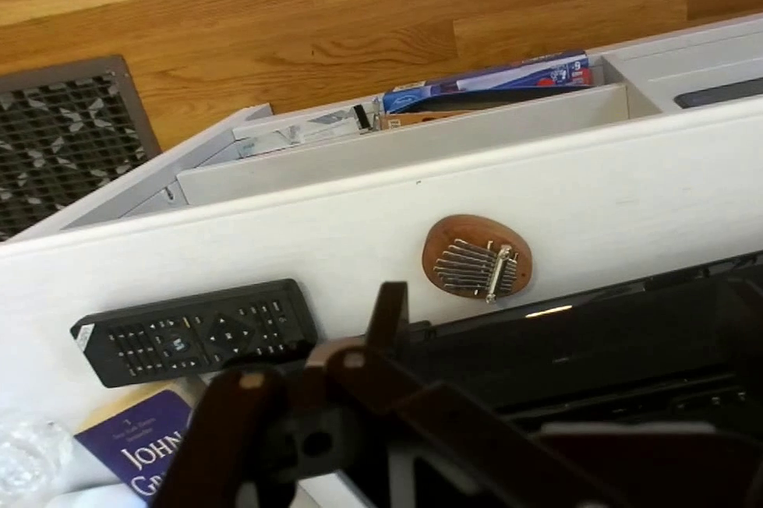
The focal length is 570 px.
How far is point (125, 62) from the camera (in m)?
0.993
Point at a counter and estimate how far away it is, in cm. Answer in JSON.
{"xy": [329, 236], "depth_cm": 37.4}
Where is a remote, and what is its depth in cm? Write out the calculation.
Position in the image: (197, 329)
Endpoints: (84, 355), (311, 314)
Apparent size = sqrt((311 - 84)^2 + (355 - 314)^2) = 231 px
Actual size: about 16.0 cm
Distance from the camera = focal length * actual size / apparent size = 570 * 16.0 / 231 = 39.5 cm
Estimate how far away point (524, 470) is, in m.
0.077
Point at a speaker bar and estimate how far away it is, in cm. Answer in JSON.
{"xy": [617, 353], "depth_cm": 31.8}
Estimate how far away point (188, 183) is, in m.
0.707
